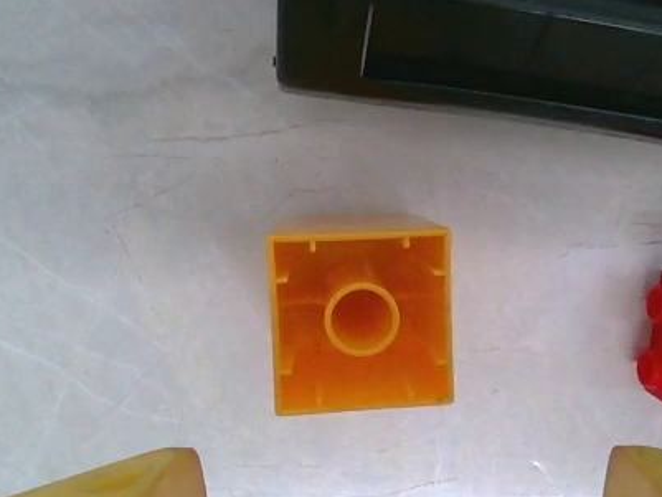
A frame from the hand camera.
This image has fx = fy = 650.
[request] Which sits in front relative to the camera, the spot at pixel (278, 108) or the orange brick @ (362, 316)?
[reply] orange brick @ (362, 316)
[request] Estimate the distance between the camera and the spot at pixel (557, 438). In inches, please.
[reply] 6.3
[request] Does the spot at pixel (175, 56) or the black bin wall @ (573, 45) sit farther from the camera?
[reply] spot at pixel (175, 56)
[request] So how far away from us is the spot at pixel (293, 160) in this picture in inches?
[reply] 6.0
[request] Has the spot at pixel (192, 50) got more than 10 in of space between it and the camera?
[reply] nope
